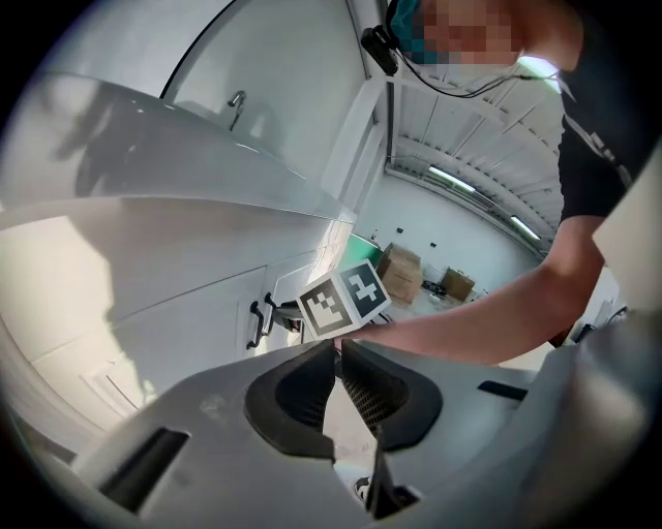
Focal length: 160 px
Estimate the distance from the camera to the spot at 377,363.
[A] 7.2 centimeters [B] 15.9 centimeters [C] 10.7 centimeters
-> [A] 7.2 centimeters
The spot at 317,301 is it farther from camera than the spot at 348,352?
[A] Yes [B] No
-> [A] Yes
please estimate depth for the spot at 264,252
[A] 21.6 centimeters [B] 38.9 centimeters
-> [A] 21.6 centimeters
I'm checking: the spot at 351,284 further than 30 centimeters from the camera?
[A] Yes [B] No
-> [B] No
Say the depth of the spot at 372,158.
[A] 499.7 centimeters [B] 233.5 centimeters
-> [B] 233.5 centimeters
